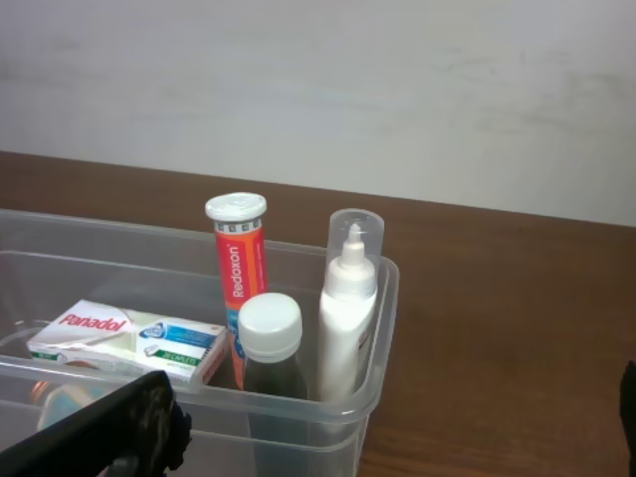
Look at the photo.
[request] Hey, is the container at 41,260 within 700mm of your fingertips right now? Answer yes or no.
[reply] Yes
[request] What's the depth to the white bottle in millimetres?
[reply] 240mm
[request] Do I correct left or right to get aligned with the white bottle?
[reply] Left
